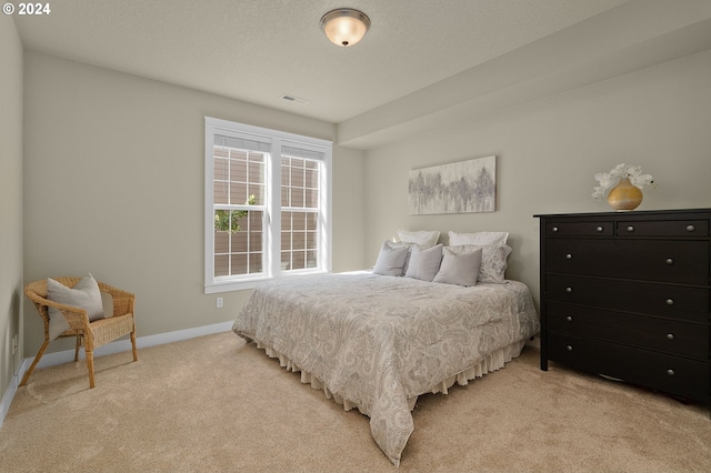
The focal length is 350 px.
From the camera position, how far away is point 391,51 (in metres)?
3.00

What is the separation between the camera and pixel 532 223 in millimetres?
3518

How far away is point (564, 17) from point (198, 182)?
366cm

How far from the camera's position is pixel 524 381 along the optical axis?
8.89 feet

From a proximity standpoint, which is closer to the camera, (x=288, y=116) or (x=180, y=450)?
(x=180, y=450)

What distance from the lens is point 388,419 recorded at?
6.14 feet

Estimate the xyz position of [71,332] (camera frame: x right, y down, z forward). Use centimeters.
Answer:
(-217, 74, 269)

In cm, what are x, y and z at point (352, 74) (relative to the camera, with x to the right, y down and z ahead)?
(-3, -159, 345)

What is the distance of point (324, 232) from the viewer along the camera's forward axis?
5066 millimetres

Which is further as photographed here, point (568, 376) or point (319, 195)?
point (319, 195)

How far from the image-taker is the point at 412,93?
3932 millimetres

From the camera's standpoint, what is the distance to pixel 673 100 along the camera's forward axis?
265 centimetres

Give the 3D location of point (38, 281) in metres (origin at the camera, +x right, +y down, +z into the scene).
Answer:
(-2.58, 0.37, 2.85)

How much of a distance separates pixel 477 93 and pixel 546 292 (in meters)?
1.91

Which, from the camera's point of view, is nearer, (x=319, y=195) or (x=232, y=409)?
(x=232, y=409)

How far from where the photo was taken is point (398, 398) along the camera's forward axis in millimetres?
1943

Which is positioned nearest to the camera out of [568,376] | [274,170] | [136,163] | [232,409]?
[232,409]

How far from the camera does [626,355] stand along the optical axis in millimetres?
2473

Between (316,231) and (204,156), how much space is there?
180 centimetres

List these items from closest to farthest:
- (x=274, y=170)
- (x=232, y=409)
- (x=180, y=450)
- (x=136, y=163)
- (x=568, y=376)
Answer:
(x=180, y=450) → (x=232, y=409) → (x=568, y=376) → (x=136, y=163) → (x=274, y=170)

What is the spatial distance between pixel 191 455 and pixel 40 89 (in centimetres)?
326

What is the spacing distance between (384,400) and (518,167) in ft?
9.16

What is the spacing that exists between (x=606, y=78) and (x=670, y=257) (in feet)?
5.28
